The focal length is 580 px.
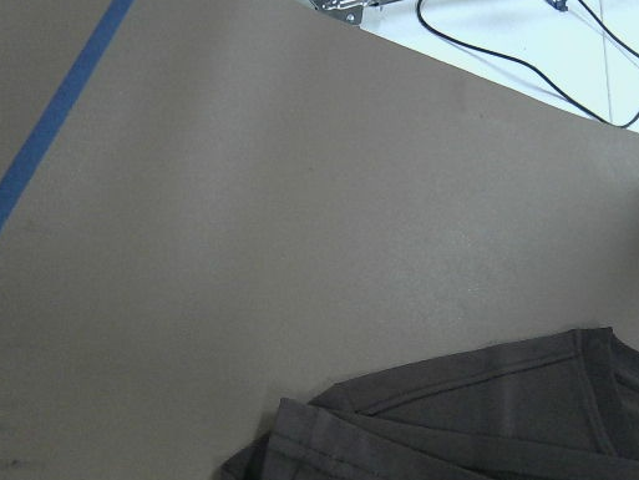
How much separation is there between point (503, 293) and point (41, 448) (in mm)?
221

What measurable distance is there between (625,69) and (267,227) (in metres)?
0.522

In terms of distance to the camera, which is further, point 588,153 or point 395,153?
point 588,153

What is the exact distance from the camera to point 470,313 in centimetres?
28.8

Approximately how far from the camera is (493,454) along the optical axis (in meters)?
0.256

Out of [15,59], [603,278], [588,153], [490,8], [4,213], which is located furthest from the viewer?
[490,8]

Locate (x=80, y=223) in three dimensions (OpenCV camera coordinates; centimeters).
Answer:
(-10.3, -0.7, 25.6)

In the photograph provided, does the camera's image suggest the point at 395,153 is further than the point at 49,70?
Yes

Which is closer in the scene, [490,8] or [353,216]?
[353,216]

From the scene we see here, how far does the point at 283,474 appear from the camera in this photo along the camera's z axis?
0.228 meters

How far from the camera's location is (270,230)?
280 millimetres

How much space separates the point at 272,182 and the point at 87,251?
0.301 ft

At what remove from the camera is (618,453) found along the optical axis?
0.273 meters

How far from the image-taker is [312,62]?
0.339 metres

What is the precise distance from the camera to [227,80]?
316 millimetres

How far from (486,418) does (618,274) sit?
0.131 meters

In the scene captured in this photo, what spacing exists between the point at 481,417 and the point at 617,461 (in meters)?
0.074

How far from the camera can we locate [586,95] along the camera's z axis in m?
0.574

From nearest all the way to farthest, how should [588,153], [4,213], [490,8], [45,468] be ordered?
[45,468]
[4,213]
[588,153]
[490,8]

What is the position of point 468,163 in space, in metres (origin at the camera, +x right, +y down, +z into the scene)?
(0.087, -0.045, 0.336)

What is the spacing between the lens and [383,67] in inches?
13.94

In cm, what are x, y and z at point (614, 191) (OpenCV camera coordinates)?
(18.7, -3.1, 36.0)

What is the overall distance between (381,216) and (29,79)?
182 mm
